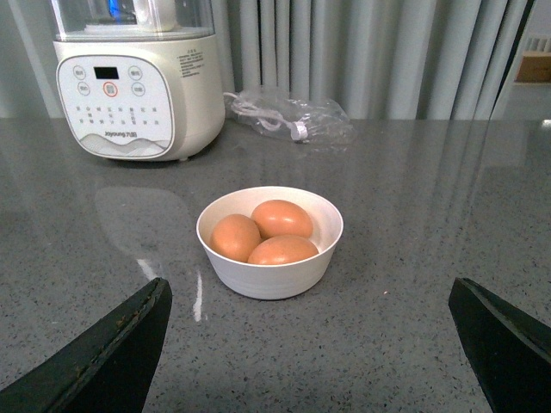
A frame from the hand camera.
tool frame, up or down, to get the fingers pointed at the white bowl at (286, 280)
down
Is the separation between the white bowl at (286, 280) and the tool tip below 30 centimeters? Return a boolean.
true
